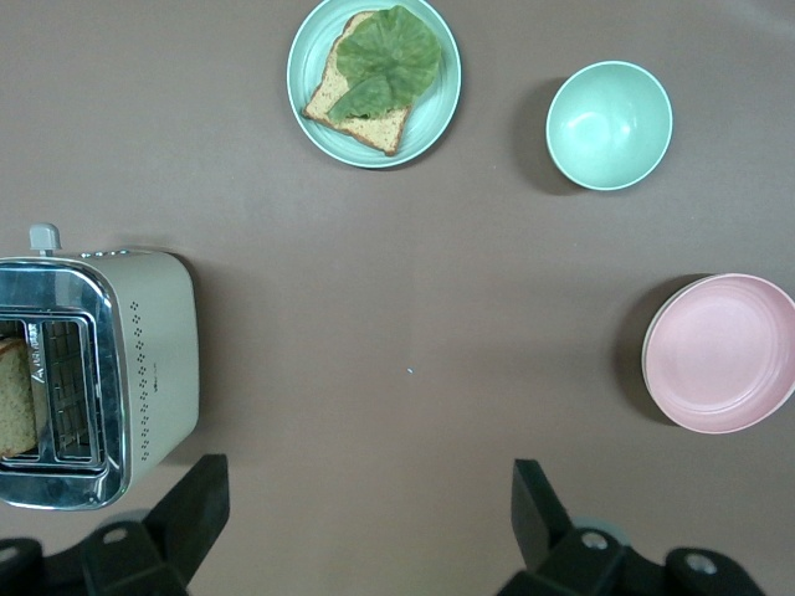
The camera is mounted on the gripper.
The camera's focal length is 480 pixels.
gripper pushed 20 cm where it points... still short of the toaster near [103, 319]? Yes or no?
yes

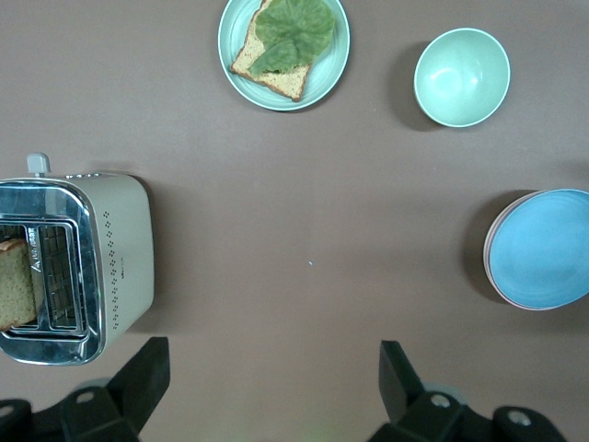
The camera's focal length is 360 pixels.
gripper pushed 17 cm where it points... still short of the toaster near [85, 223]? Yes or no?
yes

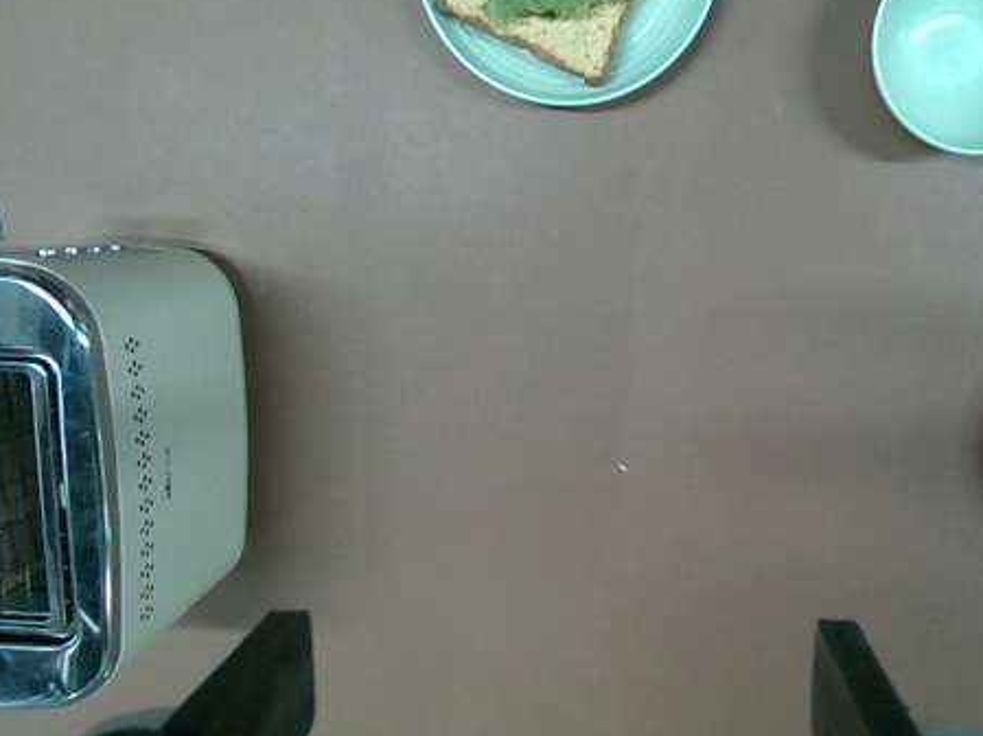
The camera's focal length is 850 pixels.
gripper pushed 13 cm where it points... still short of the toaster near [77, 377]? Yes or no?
yes

